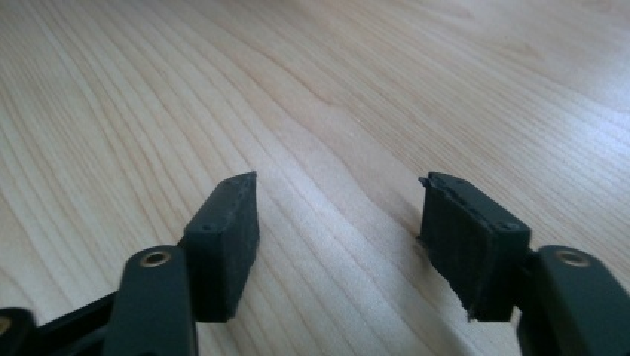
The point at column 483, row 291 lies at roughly 7 cm from the camera.
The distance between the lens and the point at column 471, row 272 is 7 cm.
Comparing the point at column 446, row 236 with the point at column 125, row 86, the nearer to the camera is the point at column 446, row 236.
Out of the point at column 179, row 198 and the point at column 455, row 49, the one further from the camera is the point at column 455, row 49.
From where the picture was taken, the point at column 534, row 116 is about 13 cm away.
